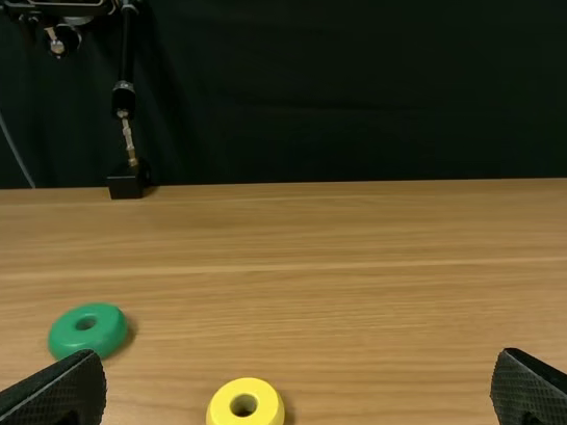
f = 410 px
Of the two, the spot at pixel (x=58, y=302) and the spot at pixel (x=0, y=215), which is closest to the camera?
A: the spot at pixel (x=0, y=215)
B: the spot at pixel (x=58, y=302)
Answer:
B
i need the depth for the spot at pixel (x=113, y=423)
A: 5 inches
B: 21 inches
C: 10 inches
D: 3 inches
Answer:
C
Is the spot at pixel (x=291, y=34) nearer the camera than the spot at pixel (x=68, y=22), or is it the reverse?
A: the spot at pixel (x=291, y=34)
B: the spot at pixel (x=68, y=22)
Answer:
B
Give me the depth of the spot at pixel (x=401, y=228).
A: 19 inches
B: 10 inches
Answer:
A
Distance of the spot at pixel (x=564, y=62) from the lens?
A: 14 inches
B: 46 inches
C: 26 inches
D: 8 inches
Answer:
C
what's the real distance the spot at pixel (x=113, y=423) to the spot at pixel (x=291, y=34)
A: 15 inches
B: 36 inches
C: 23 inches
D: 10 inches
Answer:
C
